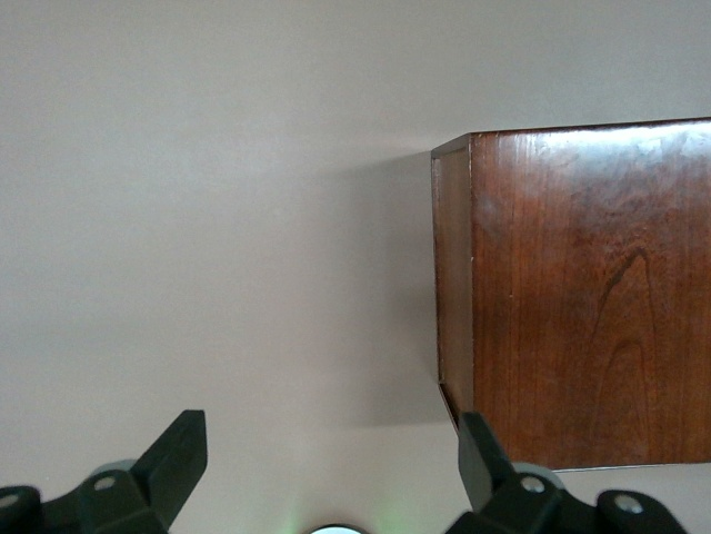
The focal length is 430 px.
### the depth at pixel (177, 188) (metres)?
Close to 0.602 m.

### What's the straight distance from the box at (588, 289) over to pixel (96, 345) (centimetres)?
About 66.8 cm, straight-line.

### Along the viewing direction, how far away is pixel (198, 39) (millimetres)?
Maybe 564 mm.

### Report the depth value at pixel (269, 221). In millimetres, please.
Estimated at 610 mm.

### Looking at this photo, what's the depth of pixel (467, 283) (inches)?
Close to 16.9 in.

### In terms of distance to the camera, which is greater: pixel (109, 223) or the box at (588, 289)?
It would be pixel (109, 223).

